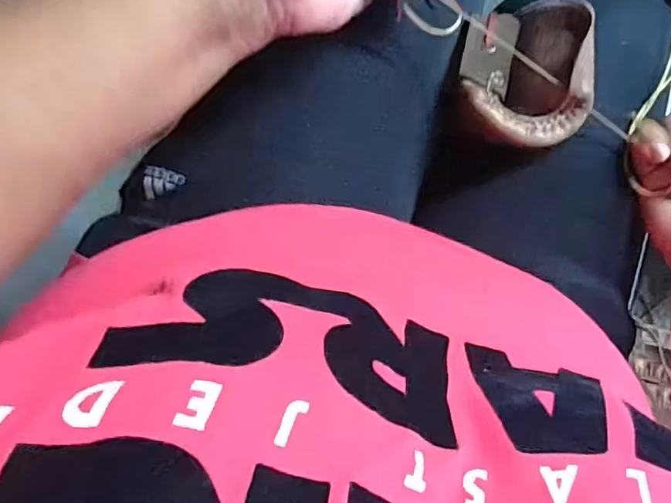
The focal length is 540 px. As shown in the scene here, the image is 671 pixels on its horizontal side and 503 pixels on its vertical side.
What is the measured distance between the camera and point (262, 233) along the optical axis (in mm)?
259

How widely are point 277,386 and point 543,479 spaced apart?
0.085 metres

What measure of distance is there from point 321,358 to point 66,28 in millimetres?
158

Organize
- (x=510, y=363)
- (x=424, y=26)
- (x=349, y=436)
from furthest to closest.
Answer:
(x=424, y=26) > (x=510, y=363) > (x=349, y=436)

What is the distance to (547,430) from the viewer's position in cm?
17.1

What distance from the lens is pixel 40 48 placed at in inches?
8.51

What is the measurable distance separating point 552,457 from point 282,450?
0.278 feet

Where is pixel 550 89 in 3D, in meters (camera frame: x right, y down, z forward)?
(0.127, -0.095, 0.299)

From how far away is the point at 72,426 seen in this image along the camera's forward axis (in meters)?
0.138

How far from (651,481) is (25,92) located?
0.250 meters

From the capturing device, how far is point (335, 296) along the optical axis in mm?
195

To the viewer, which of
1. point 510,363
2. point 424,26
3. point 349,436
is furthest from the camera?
point 424,26

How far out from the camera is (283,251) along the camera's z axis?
0.774ft

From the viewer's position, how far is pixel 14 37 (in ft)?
0.698

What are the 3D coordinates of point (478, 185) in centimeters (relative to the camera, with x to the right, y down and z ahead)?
(9.7, -4.4, 34.9)

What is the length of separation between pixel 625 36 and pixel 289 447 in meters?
0.303

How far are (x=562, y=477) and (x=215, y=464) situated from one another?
0.100m

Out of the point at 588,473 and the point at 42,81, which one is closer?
the point at 588,473

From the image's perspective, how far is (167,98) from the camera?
0.837ft

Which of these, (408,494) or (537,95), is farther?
(537,95)

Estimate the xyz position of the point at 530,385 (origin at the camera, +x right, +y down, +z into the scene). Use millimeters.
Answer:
(73, 50, 193)

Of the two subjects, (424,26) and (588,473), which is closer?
(588,473)

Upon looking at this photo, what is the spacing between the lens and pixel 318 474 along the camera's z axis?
13.9cm
